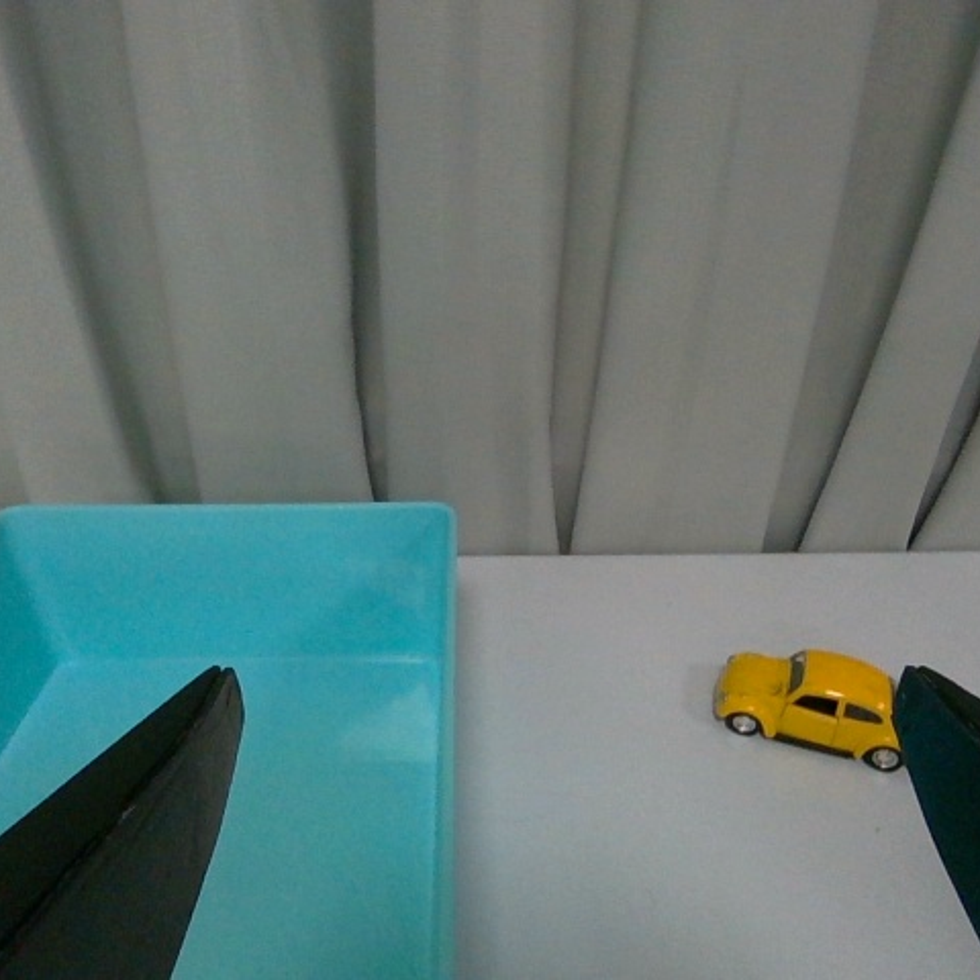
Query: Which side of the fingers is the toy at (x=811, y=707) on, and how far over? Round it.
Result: right 0.16m
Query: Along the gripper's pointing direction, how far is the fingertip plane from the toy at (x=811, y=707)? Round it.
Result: 0.23m
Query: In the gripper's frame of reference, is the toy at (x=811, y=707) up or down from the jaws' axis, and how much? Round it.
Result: down 0.23m
